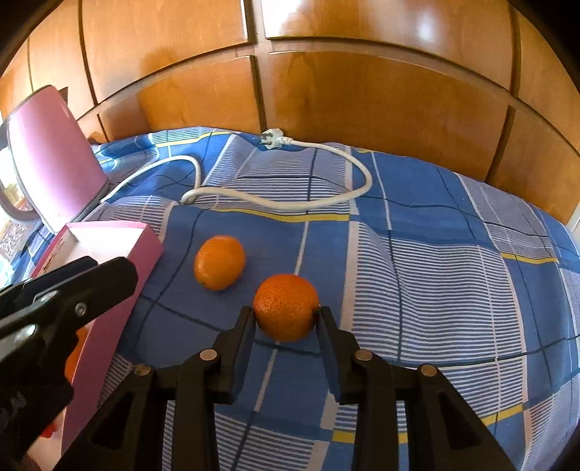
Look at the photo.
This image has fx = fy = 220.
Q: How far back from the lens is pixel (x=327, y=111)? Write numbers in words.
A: Twenty-six centimetres.
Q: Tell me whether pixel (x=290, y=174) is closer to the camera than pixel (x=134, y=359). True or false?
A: False.
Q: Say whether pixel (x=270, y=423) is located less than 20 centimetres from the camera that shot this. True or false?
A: True.
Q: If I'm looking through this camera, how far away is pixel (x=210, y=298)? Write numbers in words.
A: Fifteen centimetres.
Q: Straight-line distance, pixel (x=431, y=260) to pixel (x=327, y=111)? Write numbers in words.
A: Twenty-four centimetres.
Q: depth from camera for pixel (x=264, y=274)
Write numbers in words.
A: Sixteen centimetres.
